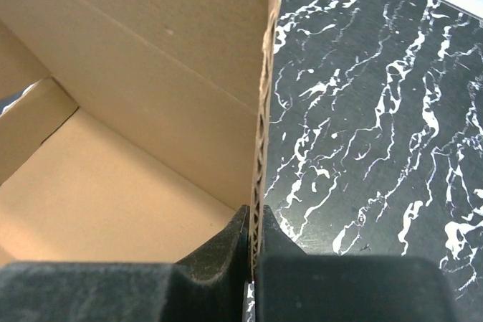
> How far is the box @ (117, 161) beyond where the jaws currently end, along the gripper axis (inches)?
Roughly 5.9 in.
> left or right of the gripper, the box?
Left, no doubt.
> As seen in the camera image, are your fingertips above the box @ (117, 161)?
No.
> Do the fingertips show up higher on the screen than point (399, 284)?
Yes.
